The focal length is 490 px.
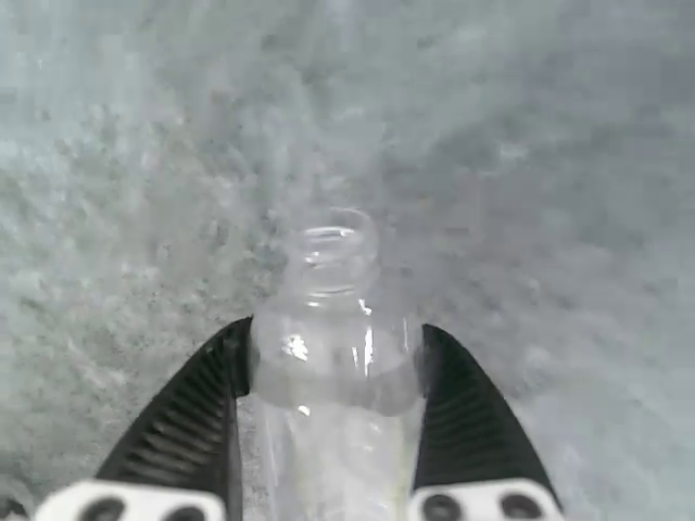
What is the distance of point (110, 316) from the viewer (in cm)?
15.2

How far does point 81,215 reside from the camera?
137 mm

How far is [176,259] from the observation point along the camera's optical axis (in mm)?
142

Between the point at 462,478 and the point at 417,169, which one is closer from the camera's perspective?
the point at 462,478

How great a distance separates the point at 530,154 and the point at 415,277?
4.5 cm

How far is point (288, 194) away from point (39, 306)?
0.088 m

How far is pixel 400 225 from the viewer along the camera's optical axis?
13.4 cm

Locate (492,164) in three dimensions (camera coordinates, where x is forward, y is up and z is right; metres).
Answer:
(0.125, 0.025, 0.035)

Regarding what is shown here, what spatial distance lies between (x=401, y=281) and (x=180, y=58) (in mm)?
80

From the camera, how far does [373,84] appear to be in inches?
4.63

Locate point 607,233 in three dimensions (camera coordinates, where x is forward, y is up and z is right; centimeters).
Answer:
(13.3, 0.7, 6.8)

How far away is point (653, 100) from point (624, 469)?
0.420 feet

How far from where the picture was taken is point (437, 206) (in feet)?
0.431

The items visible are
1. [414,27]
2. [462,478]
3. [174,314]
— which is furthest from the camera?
[174,314]

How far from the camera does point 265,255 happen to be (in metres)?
0.141

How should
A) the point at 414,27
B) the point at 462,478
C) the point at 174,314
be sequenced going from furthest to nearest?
the point at 174,314 > the point at 414,27 > the point at 462,478

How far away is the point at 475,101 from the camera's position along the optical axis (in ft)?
0.388

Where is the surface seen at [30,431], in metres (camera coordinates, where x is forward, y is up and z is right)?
(0.175, -0.061, -0.117)

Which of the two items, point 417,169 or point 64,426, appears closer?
point 417,169

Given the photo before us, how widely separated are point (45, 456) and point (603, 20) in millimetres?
223

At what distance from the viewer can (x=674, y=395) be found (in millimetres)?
158

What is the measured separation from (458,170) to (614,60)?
0.042 metres
